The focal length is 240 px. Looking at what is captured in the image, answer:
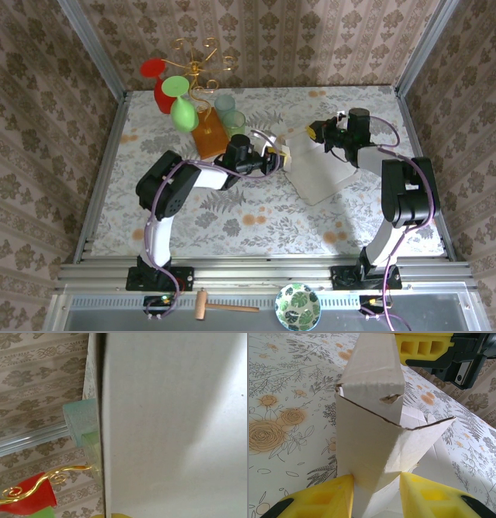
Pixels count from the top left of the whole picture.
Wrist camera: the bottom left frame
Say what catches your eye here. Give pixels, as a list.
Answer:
- box [183, 401]

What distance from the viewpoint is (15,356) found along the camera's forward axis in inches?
18.22

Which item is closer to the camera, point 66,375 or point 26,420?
point 66,375

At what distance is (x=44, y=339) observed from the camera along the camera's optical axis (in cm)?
45.4

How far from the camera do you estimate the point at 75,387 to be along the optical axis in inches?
26.61

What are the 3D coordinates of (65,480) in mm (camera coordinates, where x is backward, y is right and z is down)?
(-832, -210, 200)

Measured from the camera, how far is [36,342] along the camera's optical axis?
45.4 centimetres

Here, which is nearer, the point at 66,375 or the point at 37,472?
the point at 66,375

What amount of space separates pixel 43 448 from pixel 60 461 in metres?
0.080

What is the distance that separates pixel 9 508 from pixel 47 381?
0.316 meters

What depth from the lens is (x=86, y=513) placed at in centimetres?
80.5

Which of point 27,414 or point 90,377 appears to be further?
point 27,414

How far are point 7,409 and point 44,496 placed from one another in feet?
0.980

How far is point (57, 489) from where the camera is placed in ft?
2.671

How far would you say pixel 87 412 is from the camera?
1.233 ft

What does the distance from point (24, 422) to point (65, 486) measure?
0.877 ft

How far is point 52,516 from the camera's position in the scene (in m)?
0.408

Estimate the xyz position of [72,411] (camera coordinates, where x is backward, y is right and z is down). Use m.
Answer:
(-0.369, -0.080, -0.022)
